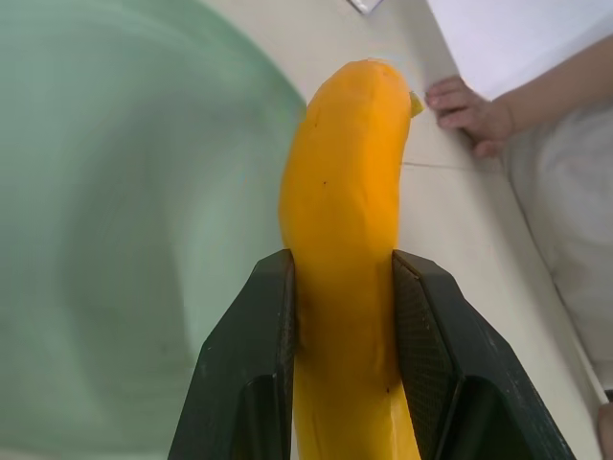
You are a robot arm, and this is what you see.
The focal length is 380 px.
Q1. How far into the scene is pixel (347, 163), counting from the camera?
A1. 3.6 inches.

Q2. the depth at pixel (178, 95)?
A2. 7.0 inches.

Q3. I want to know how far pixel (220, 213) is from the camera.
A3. 6.8 inches.

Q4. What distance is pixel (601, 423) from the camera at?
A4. 18.3 inches.

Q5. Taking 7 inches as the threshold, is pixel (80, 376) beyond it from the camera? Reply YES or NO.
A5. NO.

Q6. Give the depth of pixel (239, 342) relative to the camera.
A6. 2.5 inches.

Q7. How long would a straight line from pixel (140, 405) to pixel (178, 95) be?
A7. 5.3 inches.

